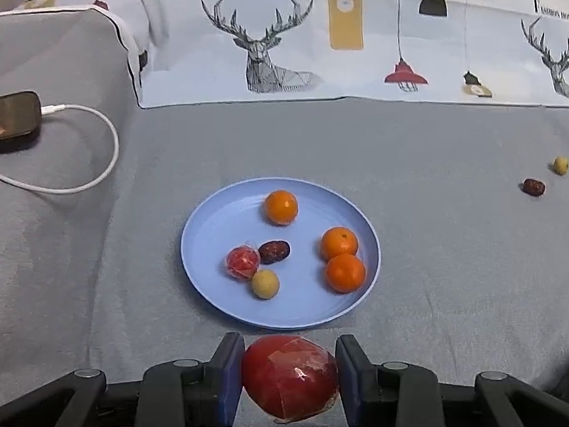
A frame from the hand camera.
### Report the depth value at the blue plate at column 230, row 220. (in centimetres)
~49.2 cm

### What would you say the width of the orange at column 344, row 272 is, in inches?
~1.5 in

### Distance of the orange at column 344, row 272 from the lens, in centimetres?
~43.0 cm

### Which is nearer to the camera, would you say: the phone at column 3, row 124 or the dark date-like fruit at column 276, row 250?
The phone

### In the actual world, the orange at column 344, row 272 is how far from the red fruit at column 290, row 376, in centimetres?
~30.8 cm

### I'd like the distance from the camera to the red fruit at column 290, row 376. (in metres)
~0.127 m

